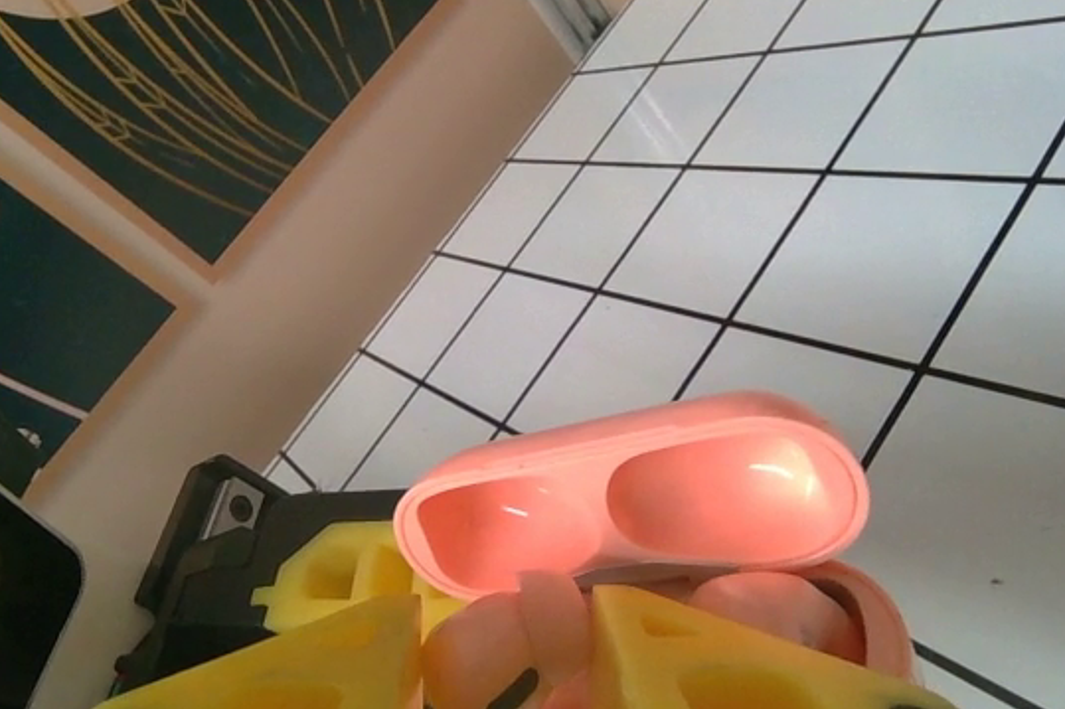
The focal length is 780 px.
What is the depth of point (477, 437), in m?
0.463
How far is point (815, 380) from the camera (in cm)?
33.8
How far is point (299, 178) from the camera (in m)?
0.649
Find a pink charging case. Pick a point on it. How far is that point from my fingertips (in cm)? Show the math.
Where the fingertips would meet: pixel (508, 633), depth ≈ 9.3 cm
Pink charging case: pixel (704, 486), depth ≈ 9.3 cm
Forward = object depth − fingertip depth = 9.3 − 9.3 = 0.0 cm
Right of the fingertips ≈ 2.3 cm
Down from the fingertips ≈ -1.8 cm
Straight-line distance = √(forward² + right² + down²) = √(0.0² + 2.3² + (-1.8)²) = 2.9 cm
